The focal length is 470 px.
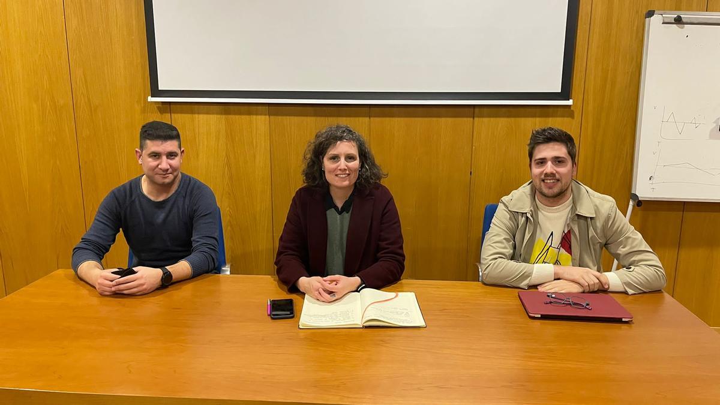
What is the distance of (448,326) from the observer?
1.48m

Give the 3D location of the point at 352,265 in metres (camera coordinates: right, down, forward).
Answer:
(-0.03, 0.27, 2.05)

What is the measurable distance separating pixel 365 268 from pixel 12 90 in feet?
8.17

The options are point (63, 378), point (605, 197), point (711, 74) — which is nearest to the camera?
point (63, 378)

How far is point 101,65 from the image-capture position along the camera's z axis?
282cm

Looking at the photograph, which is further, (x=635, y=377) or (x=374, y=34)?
(x=374, y=34)

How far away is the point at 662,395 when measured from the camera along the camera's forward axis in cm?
114

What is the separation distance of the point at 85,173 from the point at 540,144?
8.70 ft

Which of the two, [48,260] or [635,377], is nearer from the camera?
[635,377]

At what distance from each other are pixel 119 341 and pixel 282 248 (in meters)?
0.76

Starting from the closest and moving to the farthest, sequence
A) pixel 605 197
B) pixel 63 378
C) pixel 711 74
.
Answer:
1. pixel 63 378
2. pixel 605 197
3. pixel 711 74

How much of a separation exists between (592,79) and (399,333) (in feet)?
6.80

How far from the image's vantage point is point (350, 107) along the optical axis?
110 inches

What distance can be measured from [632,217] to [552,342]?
186 centimetres

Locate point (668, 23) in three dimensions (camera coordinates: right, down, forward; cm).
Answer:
(168, -97, 258)

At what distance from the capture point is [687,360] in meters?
1.29

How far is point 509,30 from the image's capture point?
8.73 feet

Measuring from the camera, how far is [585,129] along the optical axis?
2.77 metres

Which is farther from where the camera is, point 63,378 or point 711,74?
point 711,74

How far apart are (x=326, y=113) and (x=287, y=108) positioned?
23 cm

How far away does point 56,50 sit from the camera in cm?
282

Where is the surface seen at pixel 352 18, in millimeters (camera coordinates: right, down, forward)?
(-43, -1041, 2688)

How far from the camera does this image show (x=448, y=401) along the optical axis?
1.12 metres
